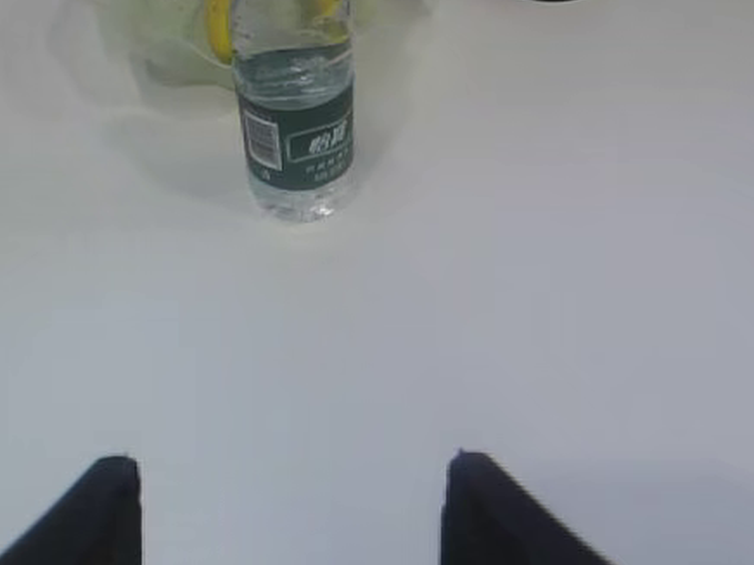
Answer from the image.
Is my end effector aligned on the bottle @ <291, 7> inside 4 cm?
1. No
2. Yes
1
How far must you still advance to be level with the bottle @ <291, 7>?
1. 30 cm
2. 21 cm
1
